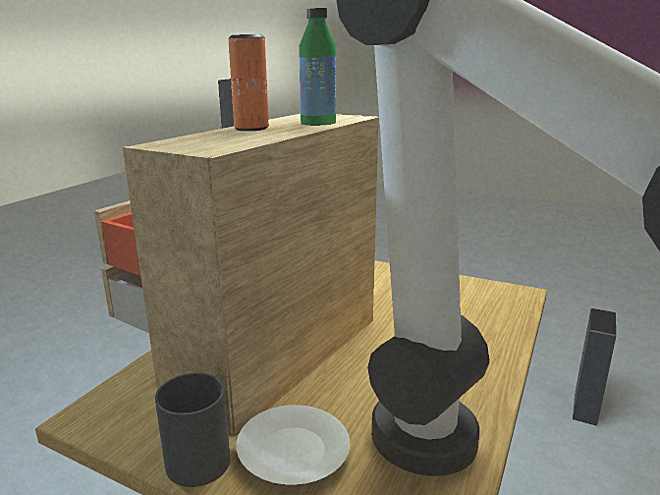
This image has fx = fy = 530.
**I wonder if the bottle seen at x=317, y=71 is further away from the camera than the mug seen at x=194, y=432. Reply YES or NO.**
YES

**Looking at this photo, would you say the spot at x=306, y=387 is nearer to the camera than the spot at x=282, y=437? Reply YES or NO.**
NO

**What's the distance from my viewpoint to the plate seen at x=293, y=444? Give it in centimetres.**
It's roughly 70.8 cm from the lens.

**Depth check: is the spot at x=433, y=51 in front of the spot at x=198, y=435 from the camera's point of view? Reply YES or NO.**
YES

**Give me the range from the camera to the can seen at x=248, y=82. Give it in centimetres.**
About 74.9 cm.

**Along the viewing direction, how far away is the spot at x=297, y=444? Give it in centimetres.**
The spot at x=297, y=444 sits about 70.8 cm away.

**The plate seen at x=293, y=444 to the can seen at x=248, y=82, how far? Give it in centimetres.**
It comes to 50.9 cm.

